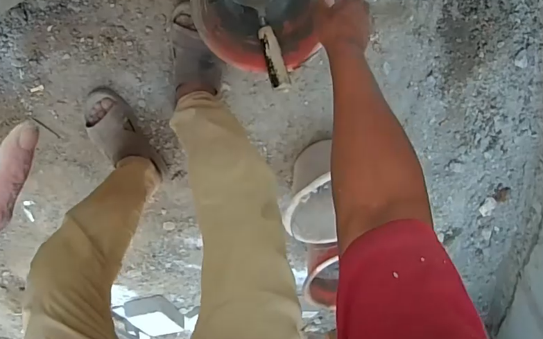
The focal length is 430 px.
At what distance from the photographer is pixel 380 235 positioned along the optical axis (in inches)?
11.93

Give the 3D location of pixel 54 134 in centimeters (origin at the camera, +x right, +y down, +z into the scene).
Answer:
(-50.7, -7.4, 90.6)

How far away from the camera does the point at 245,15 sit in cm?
78.1

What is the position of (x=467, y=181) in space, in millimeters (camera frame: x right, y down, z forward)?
(631, 54, 1262)

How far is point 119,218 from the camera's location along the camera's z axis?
73.8 cm

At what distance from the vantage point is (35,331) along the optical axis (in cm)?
49.5

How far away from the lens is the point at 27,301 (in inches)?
20.17

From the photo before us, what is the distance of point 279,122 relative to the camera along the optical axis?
0.975 metres

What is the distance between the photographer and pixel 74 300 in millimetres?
540

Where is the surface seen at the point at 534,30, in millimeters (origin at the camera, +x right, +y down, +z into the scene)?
(698, -313, 902)

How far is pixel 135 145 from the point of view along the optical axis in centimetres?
90.7

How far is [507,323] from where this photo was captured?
5.723ft

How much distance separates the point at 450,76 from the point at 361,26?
574 millimetres
